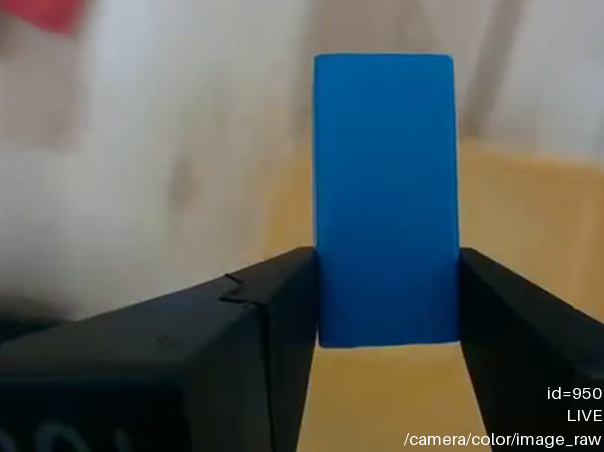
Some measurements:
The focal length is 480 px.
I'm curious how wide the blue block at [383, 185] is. 0.031 metres
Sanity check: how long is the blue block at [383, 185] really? 0.062 metres
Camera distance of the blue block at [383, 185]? 0.103 metres
